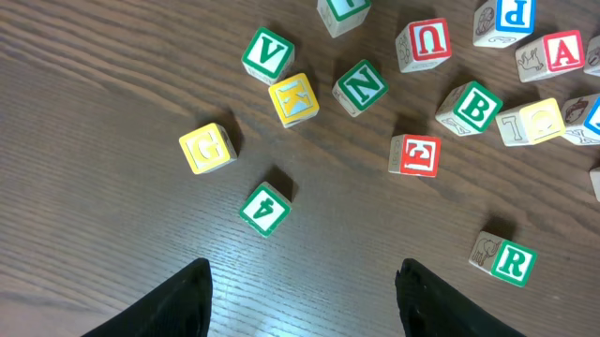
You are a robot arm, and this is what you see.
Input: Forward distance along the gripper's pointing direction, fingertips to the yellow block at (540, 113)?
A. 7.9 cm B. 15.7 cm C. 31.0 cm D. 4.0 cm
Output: B
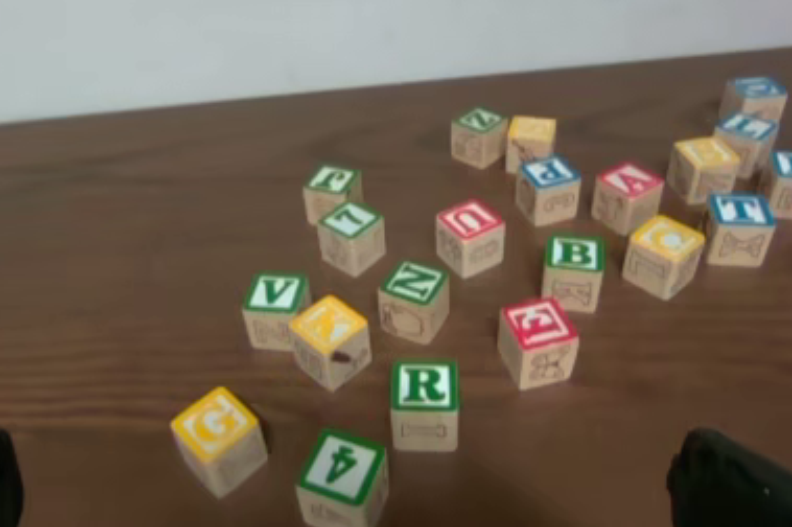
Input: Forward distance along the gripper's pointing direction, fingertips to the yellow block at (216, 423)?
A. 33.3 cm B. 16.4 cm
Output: B
